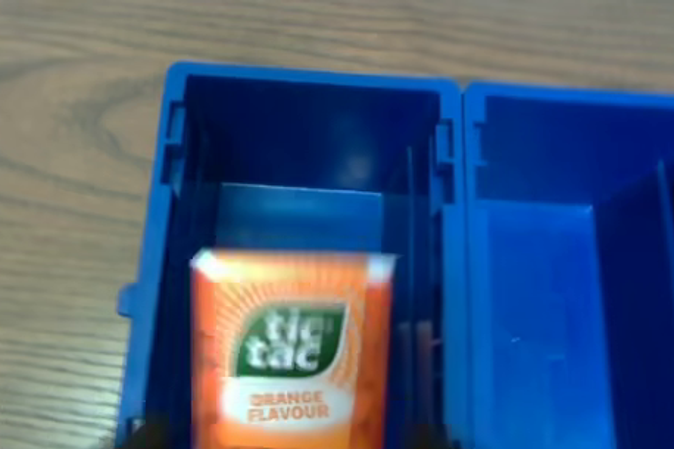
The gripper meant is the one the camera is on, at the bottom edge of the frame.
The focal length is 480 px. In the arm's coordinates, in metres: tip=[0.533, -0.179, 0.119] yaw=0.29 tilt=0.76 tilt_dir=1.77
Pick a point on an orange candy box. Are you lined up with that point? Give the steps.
Orange candy box: pixel (287, 390)
Going straight down, the gripper lands at: (277, 442)
Error right in the picture ≈ 0.001 m
Error up in the picture ≈ 0.010 m
Picture right, in the arm's axes = (cos(yaw), sin(yaw)) = (cos(0.29), sin(0.29)) = (0.958, 0.286)
Picture up, in the arm's axes = (-sin(yaw), cos(yaw)) = (-0.286, 0.958)
Move = error right × picture right + error up × picture up = 0.001 × (0.958, 0.286) + 0.010 × (-0.286, 0.958) = (-0.002, 0.010) m
Target = tip + move = (0.533, -0.179) + (-0.002, 0.010) = (0.531, -0.169) m
Length of the move = √((-0.002)² + 0.010²) = 0.010 m
Lined up (within 0.02 m)? 0.010 < 0.02, so yes
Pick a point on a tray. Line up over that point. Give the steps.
Tray: pixel (452, 221)
Going straight down, the gripper lands at: (277, 442)
Error right in the picture ≈ 0.052 m
Error up in the picture ≈ 0.064 m
Picture right, in the arm's axes = (cos(yaw), sin(yaw)) = (cos(0.29), sin(0.29)) = (0.958, 0.286)
Picture up, in the arm's axes = (-sin(yaw), cos(yaw)) = (-0.286, 0.958)
Move = error right × picture right + error up × picture up = 0.052 × (0.958, 0.286) + 0.064 × (-0.286, 0.958) = (0.032, 0.076) m
Target = tip + move = (0.533, -0.179) + (0.032, 0.076) = (0.565, -0.103) m
Length of the move = √(0.032² + 0.076²) = 0.082 m
Lined up before moving (within 0.02 m)? 0.082 ≥ 0.02, so no
